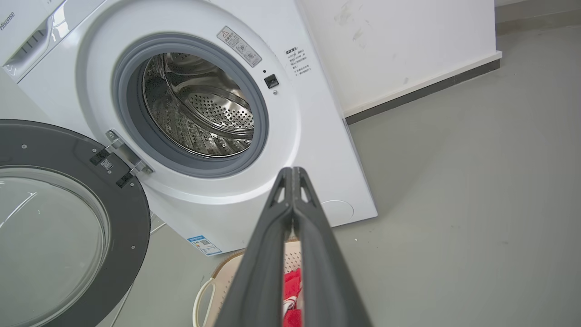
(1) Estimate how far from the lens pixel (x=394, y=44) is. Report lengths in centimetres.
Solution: About 89.6 centimetres.
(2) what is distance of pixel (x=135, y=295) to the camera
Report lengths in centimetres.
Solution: Its depth is about 89.1 centimetres.
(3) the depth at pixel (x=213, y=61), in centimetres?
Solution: 42.1 centimetres.
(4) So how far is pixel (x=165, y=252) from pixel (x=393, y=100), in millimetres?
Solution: About 1259 millimetres.
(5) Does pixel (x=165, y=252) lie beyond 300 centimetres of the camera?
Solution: No
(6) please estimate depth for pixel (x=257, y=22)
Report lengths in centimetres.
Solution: The camera is 36.3 centimetres from pixel (x=257, y=22).
